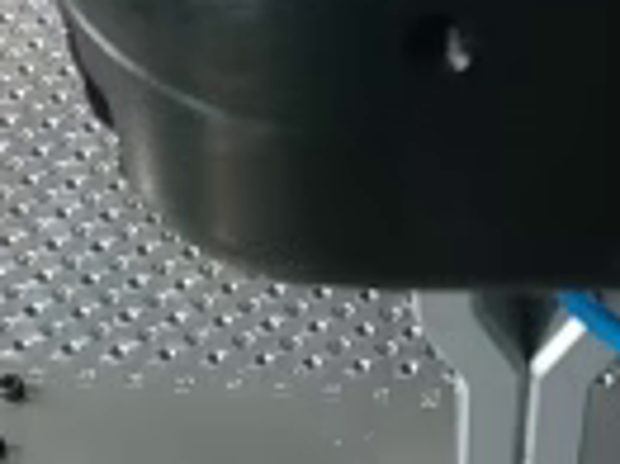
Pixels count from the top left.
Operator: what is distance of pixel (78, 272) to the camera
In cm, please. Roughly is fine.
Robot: 63 centimeters
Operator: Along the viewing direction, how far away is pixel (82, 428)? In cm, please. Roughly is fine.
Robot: 57 centimeters
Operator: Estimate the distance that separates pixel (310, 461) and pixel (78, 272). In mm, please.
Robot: 146 millimeters
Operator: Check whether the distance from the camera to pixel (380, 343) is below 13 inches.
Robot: no
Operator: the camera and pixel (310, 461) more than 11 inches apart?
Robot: yes
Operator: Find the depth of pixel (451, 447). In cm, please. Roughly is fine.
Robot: 55 centimeters
